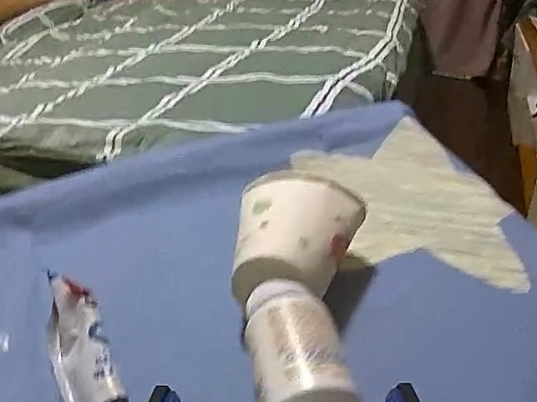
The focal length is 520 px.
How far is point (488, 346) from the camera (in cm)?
28.6
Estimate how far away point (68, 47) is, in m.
1.633
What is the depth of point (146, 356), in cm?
29.6
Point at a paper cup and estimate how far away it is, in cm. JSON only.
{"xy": [301, 221], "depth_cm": 30.2}
